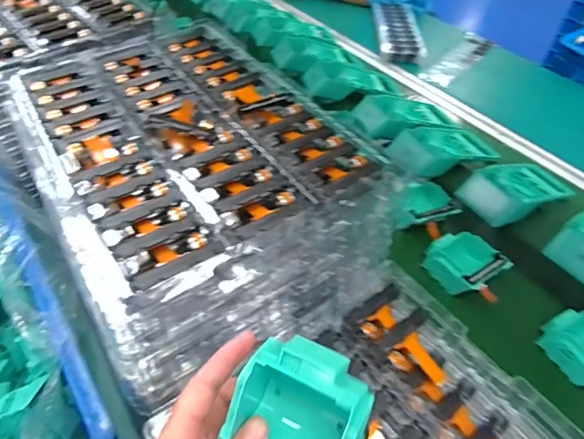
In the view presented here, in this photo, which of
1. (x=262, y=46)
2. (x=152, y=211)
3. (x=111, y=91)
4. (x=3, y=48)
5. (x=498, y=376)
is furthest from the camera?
(x=262, y=46)

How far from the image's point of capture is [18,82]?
0.475 m

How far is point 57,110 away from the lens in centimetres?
44.2

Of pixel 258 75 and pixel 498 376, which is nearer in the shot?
pixel 498 376

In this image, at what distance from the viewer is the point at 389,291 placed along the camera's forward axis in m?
0.441

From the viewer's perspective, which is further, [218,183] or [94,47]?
[94,47]

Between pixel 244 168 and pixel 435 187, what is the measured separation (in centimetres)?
35.4

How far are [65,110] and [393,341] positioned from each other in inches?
15.72

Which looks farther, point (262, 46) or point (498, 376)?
point (262, 46)

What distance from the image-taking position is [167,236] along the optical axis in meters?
0.337

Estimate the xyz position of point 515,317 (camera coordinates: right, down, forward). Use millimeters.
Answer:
(275, 119, 566)

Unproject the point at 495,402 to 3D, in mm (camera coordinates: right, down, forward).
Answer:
(174, 156, 398)

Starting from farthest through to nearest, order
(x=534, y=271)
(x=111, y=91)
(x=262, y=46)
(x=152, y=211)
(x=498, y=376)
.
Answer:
(x=262, y=46), (x=534, y=271), (x=111, y=91), (x=498, y=376), (x=152, y=211)

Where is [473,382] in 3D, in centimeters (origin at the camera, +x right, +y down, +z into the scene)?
(16.0, 14.3, 40.8)

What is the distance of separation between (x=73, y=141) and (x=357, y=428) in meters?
0.351

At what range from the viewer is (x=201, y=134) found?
0.430 metres

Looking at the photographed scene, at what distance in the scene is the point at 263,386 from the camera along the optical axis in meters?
0.289

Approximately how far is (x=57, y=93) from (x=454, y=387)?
496 millimetres

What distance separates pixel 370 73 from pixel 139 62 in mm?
545

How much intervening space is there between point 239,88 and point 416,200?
0.986 ft

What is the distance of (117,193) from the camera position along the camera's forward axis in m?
0.368

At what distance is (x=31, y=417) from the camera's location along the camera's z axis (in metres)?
0.474

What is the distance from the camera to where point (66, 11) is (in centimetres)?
60.4
